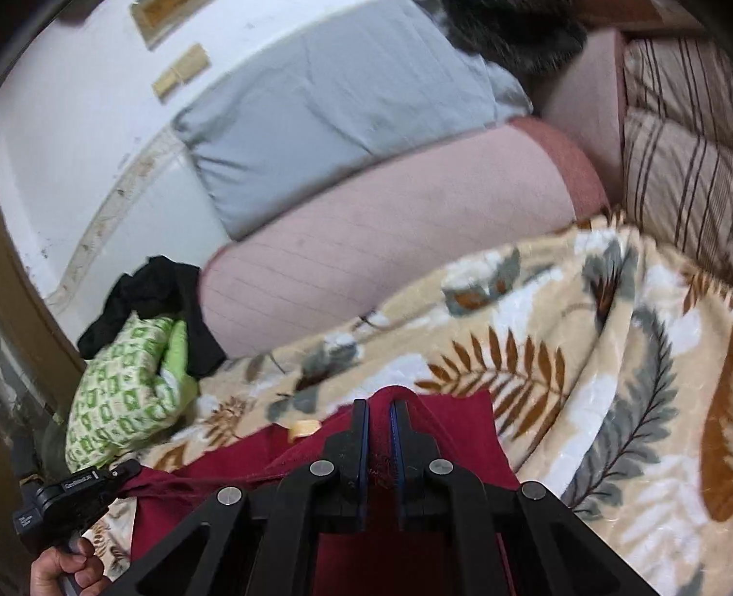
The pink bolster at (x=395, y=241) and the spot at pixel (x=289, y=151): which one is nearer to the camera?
The pink bolster at (x=395, y=241), by the look of it.

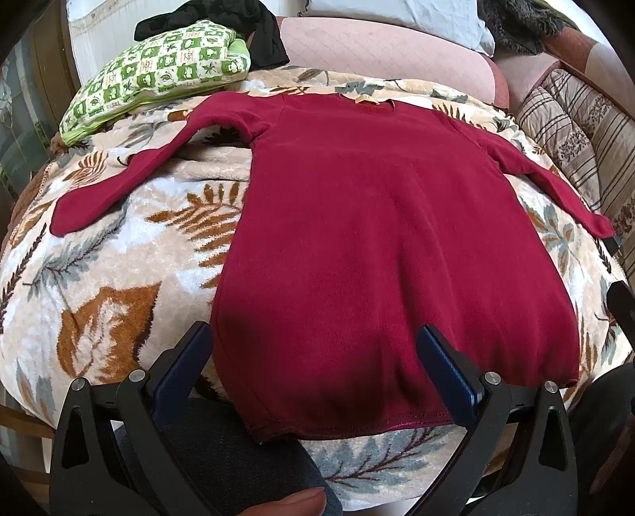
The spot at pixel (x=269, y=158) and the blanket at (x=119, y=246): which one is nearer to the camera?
The blanket at (x=119, y=246), by the look of it.

